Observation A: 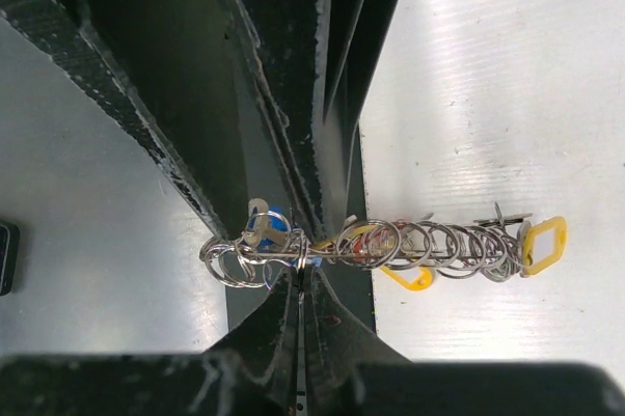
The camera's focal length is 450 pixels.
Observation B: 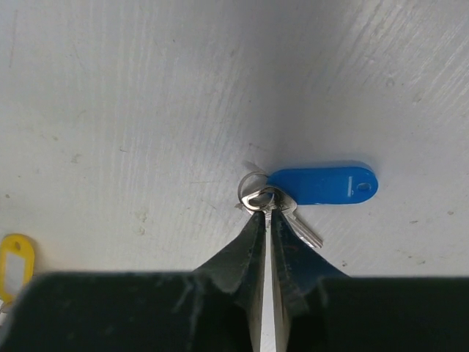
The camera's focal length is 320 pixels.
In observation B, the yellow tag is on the left.
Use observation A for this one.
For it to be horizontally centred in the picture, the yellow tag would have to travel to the left.
